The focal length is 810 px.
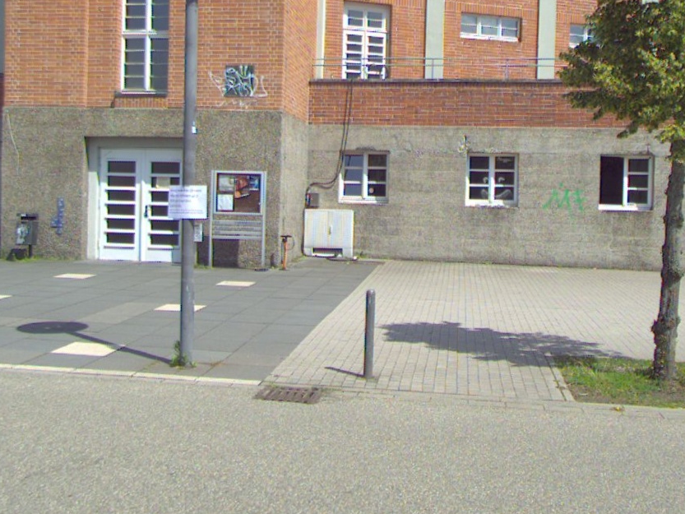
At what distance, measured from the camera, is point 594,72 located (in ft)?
24.5

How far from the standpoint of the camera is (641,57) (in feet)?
24.2

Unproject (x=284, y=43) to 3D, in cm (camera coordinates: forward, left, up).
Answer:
(1663, 121, 427)

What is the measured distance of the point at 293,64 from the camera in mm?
17736

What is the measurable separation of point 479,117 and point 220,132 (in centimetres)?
605

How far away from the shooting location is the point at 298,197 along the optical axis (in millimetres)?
18803

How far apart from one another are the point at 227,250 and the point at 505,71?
9712 mm

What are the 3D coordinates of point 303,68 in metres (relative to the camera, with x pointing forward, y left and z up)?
(18.85, 0.92, 4.26)

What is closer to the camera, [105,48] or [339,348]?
[339,348]

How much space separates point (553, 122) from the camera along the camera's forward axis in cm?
1825

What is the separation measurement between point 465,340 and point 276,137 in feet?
27.1

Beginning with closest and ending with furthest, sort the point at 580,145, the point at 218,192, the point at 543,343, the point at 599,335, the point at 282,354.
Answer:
the point at 282,354
the point at 543,343
the point at 599,335
the point at 218,192
the point at 580,145

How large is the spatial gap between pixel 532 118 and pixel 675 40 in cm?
1104

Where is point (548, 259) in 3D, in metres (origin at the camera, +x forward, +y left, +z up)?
(18.47, -4.67, -0.04)

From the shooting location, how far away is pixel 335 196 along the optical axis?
1922 cm

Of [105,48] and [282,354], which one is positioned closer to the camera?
[282,354]

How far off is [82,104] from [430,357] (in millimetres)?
11270

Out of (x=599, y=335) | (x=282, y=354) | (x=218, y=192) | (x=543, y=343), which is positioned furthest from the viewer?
(x=218, y=192)

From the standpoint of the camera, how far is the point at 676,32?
7.35 meters

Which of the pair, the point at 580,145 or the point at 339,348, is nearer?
the point at 339,348

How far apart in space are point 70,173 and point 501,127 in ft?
31.2

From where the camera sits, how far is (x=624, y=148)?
59.4 ft

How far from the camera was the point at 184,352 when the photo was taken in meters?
7.86
